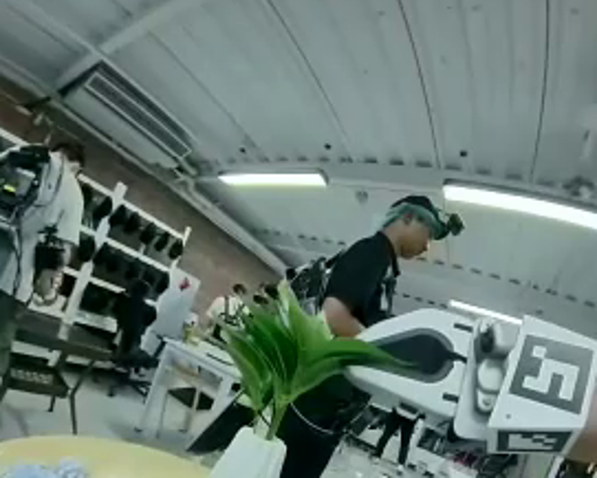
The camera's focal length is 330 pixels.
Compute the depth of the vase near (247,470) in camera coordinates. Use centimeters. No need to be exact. 24
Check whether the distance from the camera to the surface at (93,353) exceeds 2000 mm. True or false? false
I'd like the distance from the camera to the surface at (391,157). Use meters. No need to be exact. 3.00
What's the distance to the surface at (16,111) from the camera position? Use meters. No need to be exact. 2.55
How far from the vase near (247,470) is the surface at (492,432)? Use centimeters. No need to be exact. 20
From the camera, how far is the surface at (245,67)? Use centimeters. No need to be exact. 257
